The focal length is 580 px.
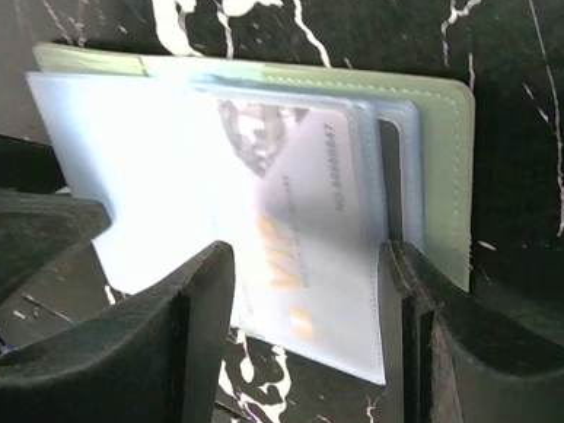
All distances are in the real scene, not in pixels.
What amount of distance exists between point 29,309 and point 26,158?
0.166 m

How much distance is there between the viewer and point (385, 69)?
136mm

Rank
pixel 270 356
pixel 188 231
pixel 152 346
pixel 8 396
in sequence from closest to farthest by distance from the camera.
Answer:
pixel 8 396 → pixel 152 346 → pixel 188 231 → pixel 270 356

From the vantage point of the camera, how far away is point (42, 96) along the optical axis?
0.200 metres

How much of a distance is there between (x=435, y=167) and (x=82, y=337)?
0.086m

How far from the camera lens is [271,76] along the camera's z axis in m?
0.155

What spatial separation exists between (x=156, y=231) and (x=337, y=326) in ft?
0.240

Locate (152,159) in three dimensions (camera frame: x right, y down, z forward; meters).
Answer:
(-0.041, -0.017, 0.188)

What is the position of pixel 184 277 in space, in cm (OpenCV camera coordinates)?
(-1.9, 1.3, 11.4)

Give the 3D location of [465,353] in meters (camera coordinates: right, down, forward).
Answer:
(0.023, 0.018, 0.071)

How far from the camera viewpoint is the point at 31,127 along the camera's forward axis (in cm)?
24.3

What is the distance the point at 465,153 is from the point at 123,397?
9.3cm

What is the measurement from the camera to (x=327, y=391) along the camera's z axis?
218 millimetres

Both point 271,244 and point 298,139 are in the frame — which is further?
point 271,244

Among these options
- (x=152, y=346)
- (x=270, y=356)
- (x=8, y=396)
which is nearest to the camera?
(x=8, y=396)

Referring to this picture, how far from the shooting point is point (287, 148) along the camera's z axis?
15.1cm

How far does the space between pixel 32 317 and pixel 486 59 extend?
32.0 cm

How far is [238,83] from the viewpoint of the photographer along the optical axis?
160 millimetres

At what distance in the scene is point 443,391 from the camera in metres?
0.073

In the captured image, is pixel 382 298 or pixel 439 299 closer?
pixel 439 299

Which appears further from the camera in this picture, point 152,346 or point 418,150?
point 418,150

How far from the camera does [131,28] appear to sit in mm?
180

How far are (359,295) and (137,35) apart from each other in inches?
4.11
